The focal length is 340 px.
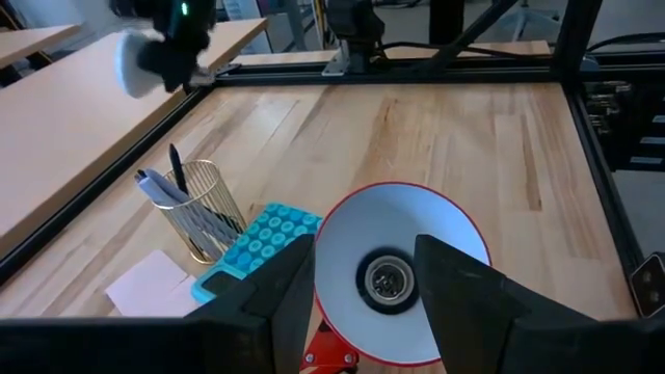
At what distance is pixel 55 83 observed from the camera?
3.386ft

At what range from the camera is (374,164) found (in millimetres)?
497

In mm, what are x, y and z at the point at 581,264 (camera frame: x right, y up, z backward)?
(245, -74, -332)

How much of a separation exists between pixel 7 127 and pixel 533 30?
9.109ft

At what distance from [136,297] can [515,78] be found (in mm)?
674

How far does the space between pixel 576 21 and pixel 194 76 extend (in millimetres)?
565

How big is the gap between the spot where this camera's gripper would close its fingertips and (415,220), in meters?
0.153

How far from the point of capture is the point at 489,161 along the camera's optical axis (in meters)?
0.463

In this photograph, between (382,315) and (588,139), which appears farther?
(588,139)

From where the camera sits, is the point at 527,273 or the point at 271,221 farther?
the point at 271,221

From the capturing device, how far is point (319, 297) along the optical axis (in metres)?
0.217

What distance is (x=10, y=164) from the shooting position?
2.242 ft

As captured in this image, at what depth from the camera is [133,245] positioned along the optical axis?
0.454m

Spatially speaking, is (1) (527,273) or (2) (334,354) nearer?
(2) (334,354)

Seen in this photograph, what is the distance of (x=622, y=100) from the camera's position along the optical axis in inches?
22.05

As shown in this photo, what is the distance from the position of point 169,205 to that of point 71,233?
10.25 inches

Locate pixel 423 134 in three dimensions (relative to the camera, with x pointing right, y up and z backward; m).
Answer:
(0.139, 0.088, -0.533)

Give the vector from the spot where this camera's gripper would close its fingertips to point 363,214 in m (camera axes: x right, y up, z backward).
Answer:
(0.011, 0.001, -0.144)

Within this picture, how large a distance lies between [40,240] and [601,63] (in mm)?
925

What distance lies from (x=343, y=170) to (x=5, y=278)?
48.0 centimetres

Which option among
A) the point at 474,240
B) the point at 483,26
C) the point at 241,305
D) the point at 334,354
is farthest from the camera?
the point at 483,26

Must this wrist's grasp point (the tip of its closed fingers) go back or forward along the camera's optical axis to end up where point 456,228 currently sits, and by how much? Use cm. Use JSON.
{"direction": "forward", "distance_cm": 13.0}

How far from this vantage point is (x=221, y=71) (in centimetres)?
81.5

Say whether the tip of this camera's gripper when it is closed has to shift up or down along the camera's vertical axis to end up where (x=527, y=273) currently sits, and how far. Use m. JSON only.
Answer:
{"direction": "down", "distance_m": 0.065}

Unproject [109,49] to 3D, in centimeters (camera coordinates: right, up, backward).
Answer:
(-82.4, 51.3, -121.5)

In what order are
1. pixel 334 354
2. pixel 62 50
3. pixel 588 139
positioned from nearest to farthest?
pixel 334 354, pixel 588 139, pixel 62 50

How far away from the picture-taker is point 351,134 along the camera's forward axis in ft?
1.849
